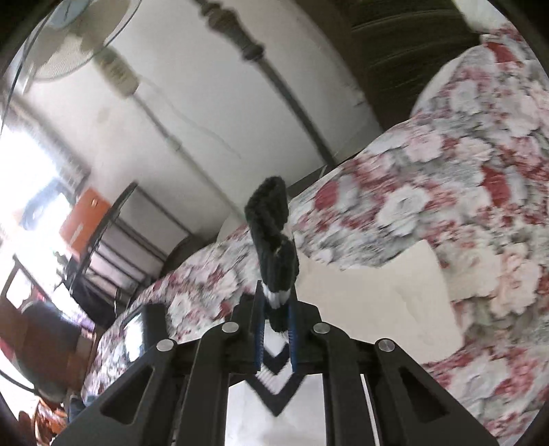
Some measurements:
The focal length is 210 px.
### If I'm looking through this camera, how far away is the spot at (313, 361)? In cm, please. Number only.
6.5

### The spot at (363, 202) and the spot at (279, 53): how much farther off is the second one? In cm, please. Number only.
21.3

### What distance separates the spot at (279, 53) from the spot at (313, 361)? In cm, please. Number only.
85.5

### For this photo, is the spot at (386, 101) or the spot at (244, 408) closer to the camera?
spot at (244, 408)

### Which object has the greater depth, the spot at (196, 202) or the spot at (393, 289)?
spot at (196, 202)

